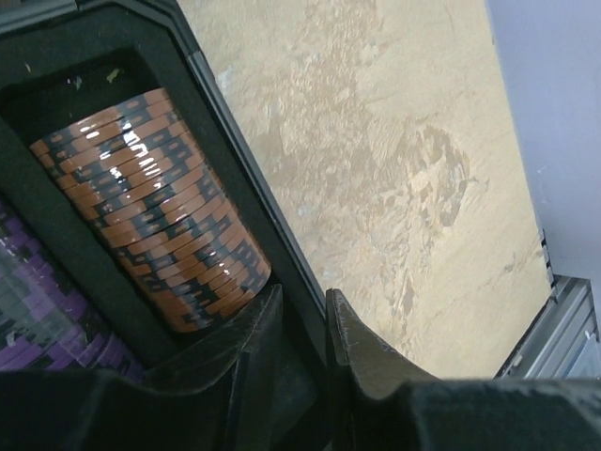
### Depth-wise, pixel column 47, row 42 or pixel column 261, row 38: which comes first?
Pixel column 47, row 42

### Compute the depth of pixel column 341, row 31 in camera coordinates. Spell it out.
Nine inches

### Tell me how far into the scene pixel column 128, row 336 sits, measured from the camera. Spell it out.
Five inches

